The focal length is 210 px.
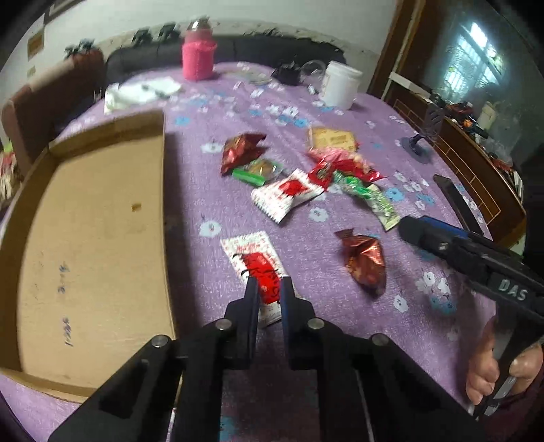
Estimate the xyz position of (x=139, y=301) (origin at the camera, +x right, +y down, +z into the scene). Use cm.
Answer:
(-9.5, 5.3, 12.4)

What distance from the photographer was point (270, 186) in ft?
0.64

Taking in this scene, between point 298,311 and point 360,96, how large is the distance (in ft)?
2.34

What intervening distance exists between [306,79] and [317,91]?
95 millimetres

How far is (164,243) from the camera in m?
0.15

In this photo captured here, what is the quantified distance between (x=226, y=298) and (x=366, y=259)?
0.11m

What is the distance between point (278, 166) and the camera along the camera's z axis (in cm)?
23.0

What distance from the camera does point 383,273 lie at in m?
0.15

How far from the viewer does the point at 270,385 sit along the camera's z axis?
11.0cm

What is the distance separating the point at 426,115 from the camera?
0.960 feet

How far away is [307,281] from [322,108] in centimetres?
38.3

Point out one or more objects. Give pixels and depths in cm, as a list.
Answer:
- cardboard box [91,238]: 13.9 cm
- red panel [257,264]: 15.2 cm

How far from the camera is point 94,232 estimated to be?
143 millimetres

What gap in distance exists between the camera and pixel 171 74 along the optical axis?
434 millimetres

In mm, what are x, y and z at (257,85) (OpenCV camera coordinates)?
(-31, -346, 421)

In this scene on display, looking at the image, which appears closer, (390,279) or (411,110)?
(390,279)

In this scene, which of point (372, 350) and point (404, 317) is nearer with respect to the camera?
point (372, 350)

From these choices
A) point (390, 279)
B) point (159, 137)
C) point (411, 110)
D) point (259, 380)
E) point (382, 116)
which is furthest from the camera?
point (411, 110)
